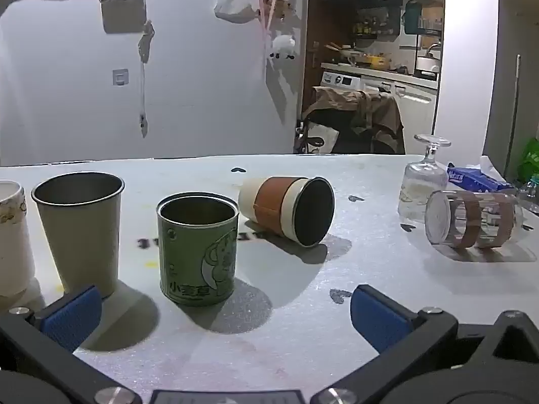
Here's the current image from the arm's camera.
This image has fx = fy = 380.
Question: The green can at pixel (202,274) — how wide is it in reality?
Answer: Close to 7 cm.

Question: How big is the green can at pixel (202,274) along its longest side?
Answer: 11 cm end to end.

